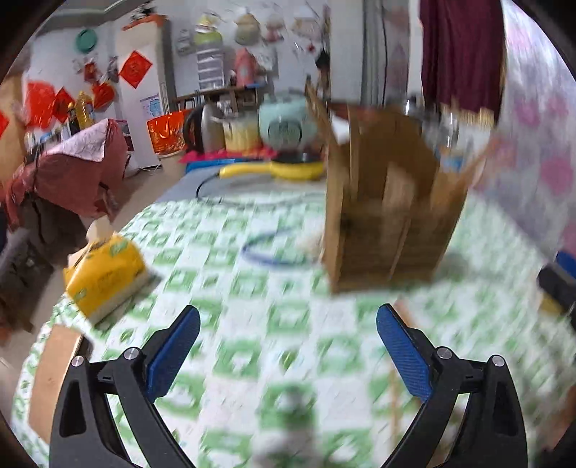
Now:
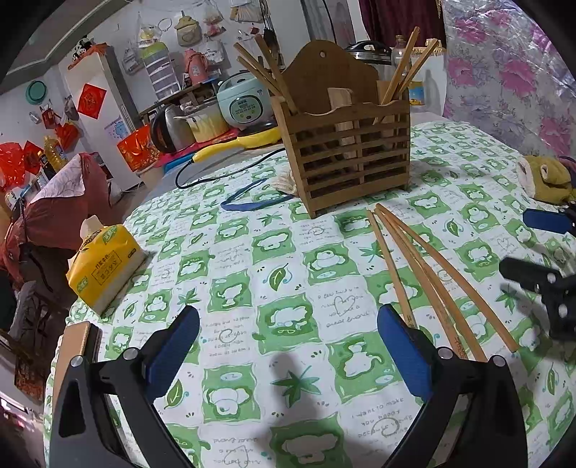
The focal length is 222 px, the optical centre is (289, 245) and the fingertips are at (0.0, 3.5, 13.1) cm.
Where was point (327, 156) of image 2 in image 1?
[368, 242]
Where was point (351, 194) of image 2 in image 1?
[377, 280]
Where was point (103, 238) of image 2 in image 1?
[111, 249]
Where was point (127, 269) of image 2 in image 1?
[130, 288]
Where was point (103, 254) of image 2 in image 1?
[108, 269]
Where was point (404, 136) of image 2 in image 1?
[443, 236]
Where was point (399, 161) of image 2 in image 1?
[432, 257]
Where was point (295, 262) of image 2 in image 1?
[308, 346]
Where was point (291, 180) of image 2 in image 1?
[320, 245]
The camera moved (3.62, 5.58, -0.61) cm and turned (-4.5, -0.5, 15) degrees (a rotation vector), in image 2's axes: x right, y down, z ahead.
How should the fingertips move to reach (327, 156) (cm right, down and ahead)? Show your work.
Same point in image 1: (368, 242)
Lens distortion: too large to triangulate
Depth by eye ≈ 21.0 cm
Right of the camera ≈ 3.8 cm
Down from the camera ≈ -9.0 cm
From the fingertips = (right, down, depth) - fingertips = (3.8, -9.0, 21.0) - (0.0, 3.5, 13.1) = (3.8, -12.5, 7.9) cm
Would the fingertips close on that exact spot? no
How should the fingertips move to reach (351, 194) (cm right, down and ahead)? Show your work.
Same point in image 1: (377, 280)
Lens distortion: too large to triangulate
Depth by eye ≈ 24.7 cm
Right of the camera ≈ 7.3 cm
Down from the camera ≈ -5.9 cm
From the fingertips = (right, down, depth) - fingertips = (7.3, -5.9, 24.7) - (0.0, 3.5, 13.1) = (7.3, -9.4, 11.6) cm
Would the fingertips close on that exact spot? no
